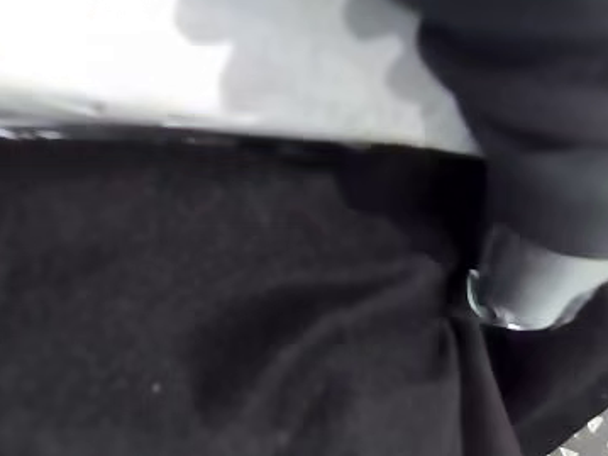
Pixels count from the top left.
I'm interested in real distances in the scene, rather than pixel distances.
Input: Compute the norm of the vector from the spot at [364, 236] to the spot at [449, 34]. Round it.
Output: 5 cm
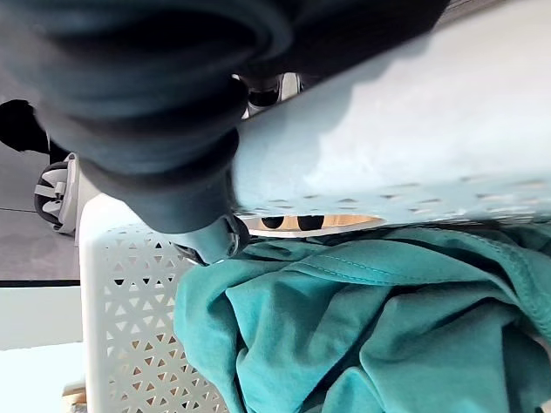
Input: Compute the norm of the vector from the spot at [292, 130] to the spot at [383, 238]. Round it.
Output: 8 cm
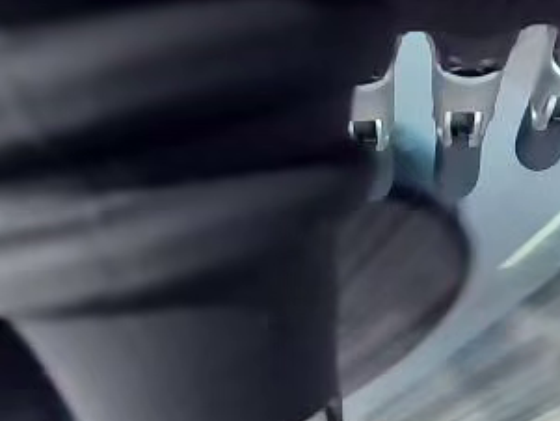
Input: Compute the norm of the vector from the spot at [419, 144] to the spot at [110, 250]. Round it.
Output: 25 cm
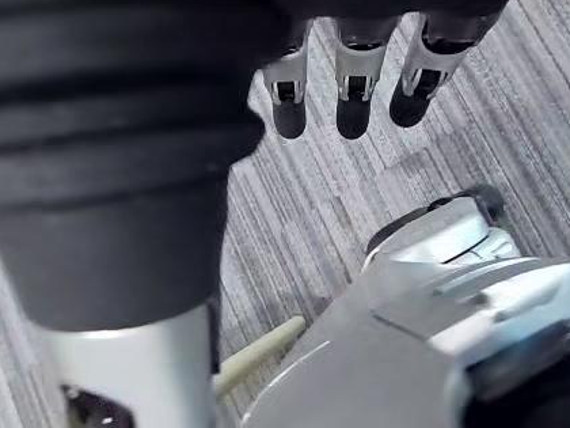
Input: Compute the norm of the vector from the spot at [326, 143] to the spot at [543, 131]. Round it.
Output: 30 cm
